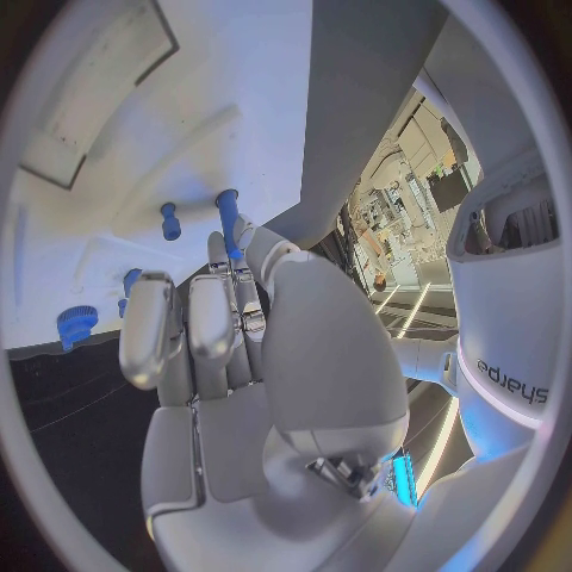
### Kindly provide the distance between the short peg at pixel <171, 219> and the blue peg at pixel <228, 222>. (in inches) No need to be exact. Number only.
2

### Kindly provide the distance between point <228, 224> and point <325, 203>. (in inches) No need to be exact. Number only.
10

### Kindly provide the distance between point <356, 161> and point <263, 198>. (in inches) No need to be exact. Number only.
6

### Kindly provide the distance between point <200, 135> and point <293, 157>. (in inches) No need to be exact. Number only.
4

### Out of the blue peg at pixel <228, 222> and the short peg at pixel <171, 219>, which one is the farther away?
blue peg

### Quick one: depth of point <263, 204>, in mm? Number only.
186

